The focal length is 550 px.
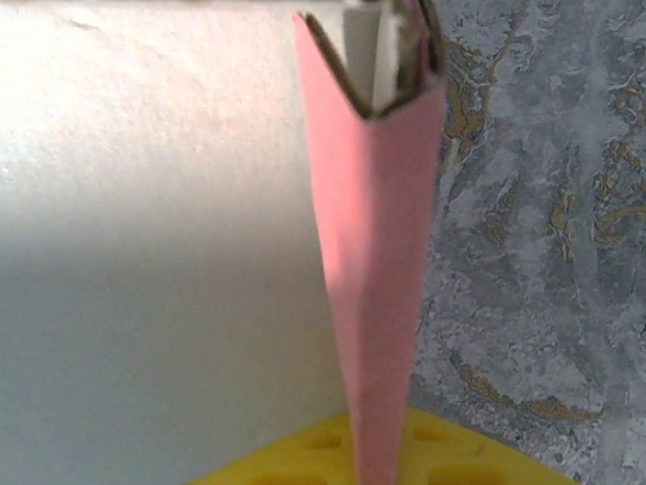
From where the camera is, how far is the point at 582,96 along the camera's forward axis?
0.482 ft

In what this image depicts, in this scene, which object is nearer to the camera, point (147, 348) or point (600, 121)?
point (147, 348)

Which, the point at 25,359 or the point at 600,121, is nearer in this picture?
the point at 25,359

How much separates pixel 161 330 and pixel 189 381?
1.1 cm

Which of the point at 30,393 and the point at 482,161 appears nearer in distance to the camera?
the point at 30,393

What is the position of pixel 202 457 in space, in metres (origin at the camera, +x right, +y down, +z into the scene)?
(-0.023, 0.041, 0.107)

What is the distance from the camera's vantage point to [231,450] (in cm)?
10.6

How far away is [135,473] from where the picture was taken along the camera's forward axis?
11.1 cm

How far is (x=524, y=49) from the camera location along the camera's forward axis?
15.0 centimetres

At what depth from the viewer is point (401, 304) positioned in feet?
0.200

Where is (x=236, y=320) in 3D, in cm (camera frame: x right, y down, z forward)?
(-1.5, 1.3, 9.7)

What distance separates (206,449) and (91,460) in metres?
0.024

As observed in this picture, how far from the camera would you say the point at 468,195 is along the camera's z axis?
0.143 meters

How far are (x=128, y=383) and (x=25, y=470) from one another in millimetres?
33

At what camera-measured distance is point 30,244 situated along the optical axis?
0.094 meters

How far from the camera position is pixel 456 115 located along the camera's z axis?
0.147m

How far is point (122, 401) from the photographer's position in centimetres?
10.5

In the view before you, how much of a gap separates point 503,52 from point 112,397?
13.0cm

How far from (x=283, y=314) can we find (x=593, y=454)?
0.090m

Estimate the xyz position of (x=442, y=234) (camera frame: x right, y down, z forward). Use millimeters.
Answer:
(31, -2, 141)
